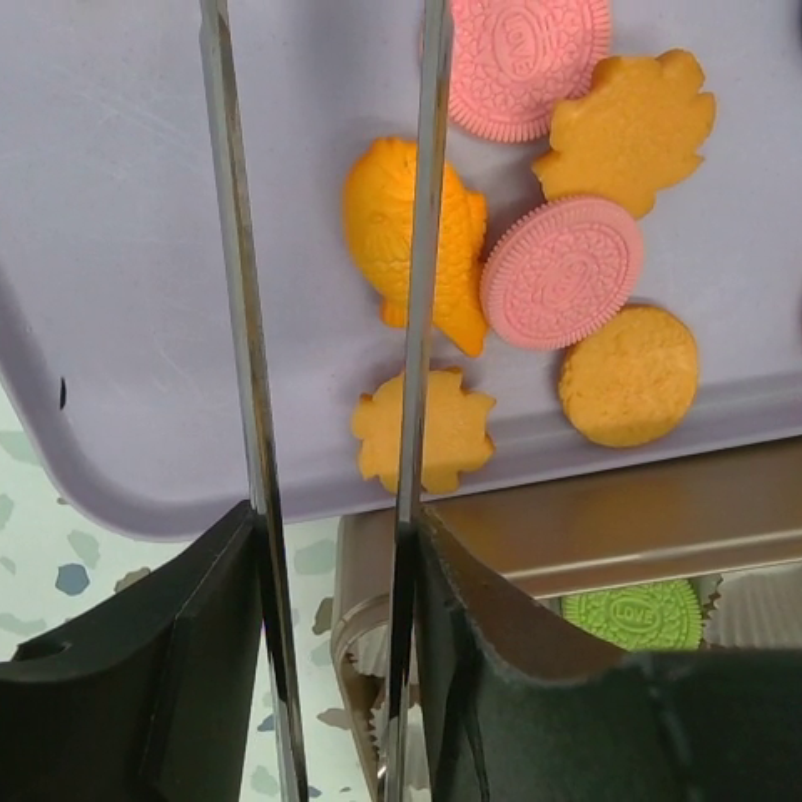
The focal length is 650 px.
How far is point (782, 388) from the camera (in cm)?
20.1
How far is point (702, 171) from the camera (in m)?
0.172
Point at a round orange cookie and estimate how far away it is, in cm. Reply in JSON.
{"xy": [627, 380], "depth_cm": 19.1}
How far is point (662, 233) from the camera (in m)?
0.179
